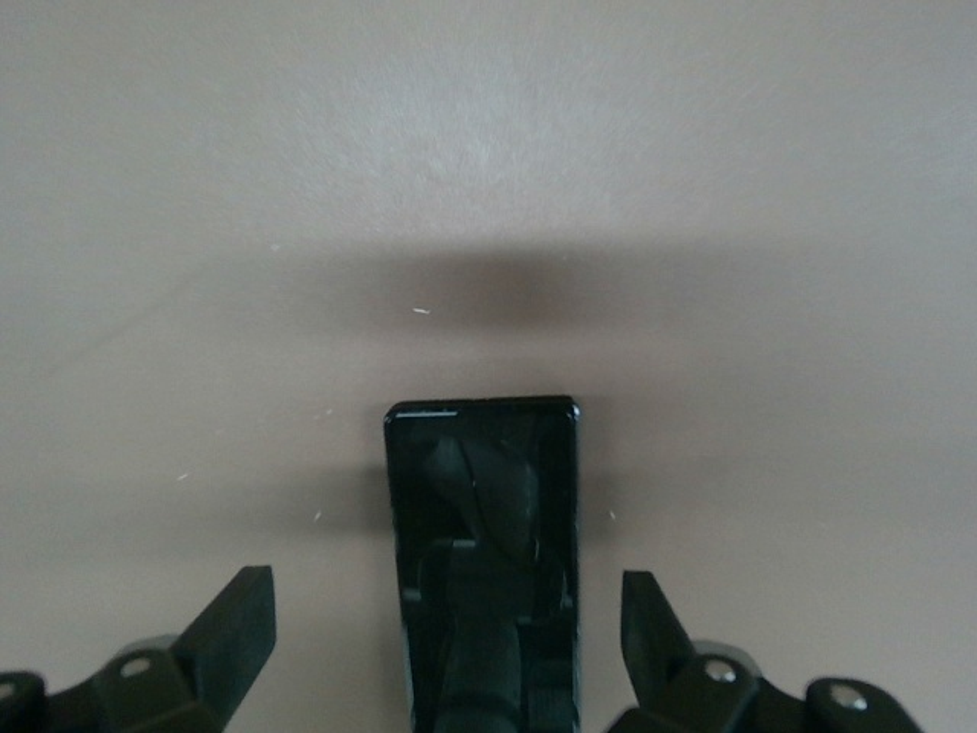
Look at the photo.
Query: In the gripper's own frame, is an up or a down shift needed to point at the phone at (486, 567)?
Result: down
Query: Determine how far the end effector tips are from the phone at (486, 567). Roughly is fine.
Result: approx. 0.06 m
